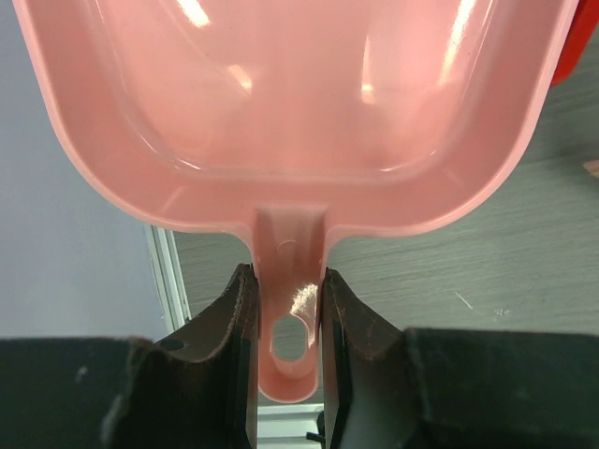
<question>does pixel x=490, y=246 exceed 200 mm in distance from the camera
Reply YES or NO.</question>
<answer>YES.</answer>
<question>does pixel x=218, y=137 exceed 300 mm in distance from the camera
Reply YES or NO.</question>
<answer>NO.</answer>
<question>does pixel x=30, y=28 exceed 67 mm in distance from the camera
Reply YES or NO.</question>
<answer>YES.</answer>
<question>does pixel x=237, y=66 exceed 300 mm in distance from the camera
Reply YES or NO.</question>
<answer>NO.</answer>
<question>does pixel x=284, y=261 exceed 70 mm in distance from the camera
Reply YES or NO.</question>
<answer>YES.</answer>
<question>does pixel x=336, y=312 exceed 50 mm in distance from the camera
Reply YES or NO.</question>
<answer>YES.</answer>
